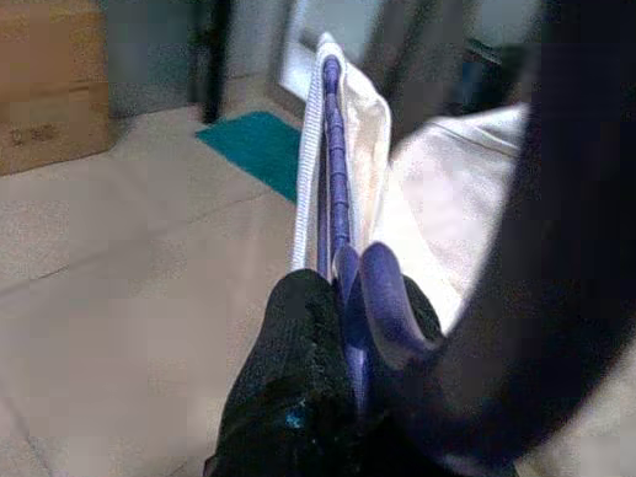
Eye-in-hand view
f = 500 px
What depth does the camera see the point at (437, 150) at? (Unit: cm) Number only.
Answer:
33.5
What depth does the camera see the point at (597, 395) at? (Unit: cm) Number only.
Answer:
5.6
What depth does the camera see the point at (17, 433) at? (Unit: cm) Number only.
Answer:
85.5
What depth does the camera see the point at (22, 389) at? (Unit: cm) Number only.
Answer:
90.6
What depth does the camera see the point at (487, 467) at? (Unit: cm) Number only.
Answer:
6.2
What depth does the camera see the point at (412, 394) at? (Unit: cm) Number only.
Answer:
6.6
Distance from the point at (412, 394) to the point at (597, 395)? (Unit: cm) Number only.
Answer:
2.2
